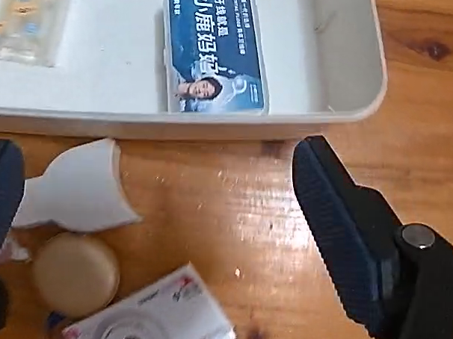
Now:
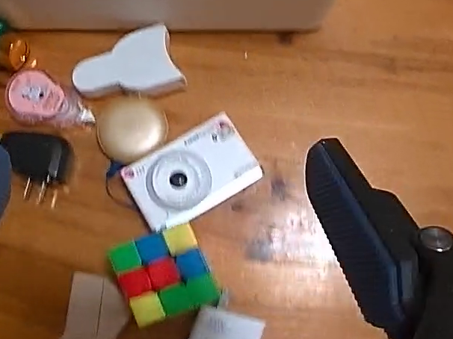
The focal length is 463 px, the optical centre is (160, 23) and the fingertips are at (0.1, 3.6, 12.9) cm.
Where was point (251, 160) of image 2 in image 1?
[222, 323]
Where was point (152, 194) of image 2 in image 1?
out of view
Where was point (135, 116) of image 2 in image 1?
[78, 262]
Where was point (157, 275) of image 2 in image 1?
out of view
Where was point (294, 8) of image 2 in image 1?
[289, 131]
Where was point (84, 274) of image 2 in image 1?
out of view
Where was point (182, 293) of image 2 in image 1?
out of view
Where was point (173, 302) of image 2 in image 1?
out of view
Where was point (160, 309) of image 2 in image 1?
out of view
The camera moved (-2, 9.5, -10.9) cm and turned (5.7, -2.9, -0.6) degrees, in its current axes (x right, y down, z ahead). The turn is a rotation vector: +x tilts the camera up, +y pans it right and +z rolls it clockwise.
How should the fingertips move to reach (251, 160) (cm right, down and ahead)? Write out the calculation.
Same point in image 1: (222, 323)
Lens distortion: too large to triangulate
Depth by eye ~ 31.0 cm
Right of the camera ~ 6.4 cm
Down from the camera ~ 9.6 cm
From the fingertips = (right, down, depth) - fingertips = (6.4, 9.6, 31.0) - (0.1, 3.6, 12.9) = (6.3, 6.0, 18.1) cm
Between the fingers? no
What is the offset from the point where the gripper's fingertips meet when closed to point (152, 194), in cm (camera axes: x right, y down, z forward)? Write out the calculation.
Same point in image 1: out of view, so can't triangulate
Depth by eye ~ 30.5 cm
Right of the camera ~ -0.5 cm
Down from the camera ~ 11.9 cm
From the fingertips = (right, down, depth) - fingertips = (-0.5, 11.9, 30.5) - (0.1, 3.6, 12.9) = (-0.6, 8.3, 17.6) cm
Between the fingers? no
